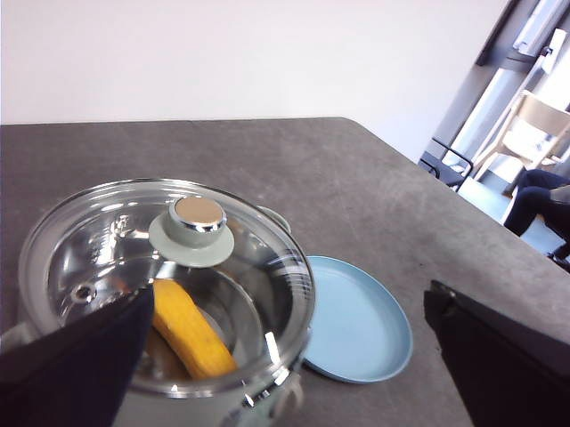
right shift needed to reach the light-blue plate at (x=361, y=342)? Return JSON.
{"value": true}
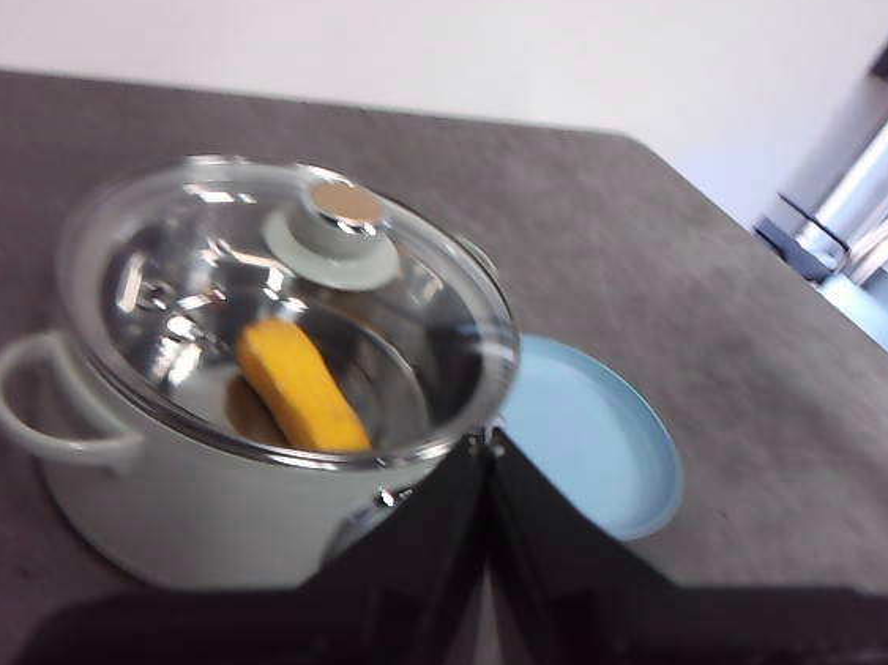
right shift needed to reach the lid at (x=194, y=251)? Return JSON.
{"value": false}
